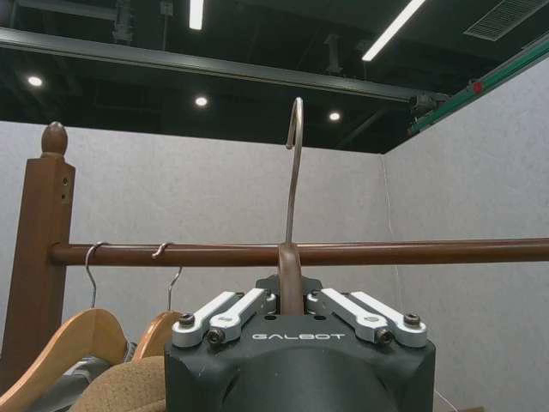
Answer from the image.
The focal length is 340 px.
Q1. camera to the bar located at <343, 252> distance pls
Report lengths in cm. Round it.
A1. 35 centimetres

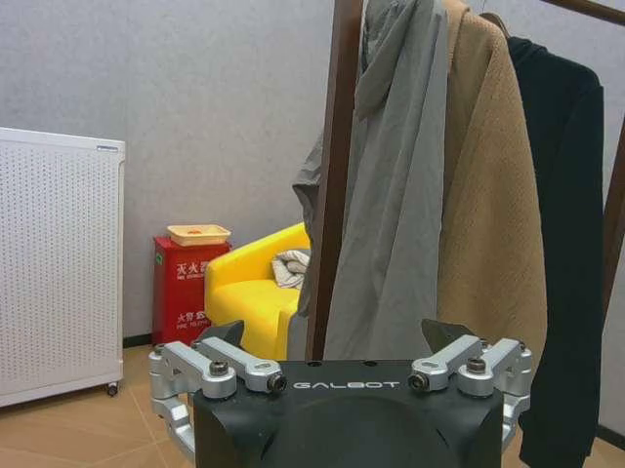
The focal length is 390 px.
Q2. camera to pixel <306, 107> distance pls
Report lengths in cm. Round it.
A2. 227 centimetres

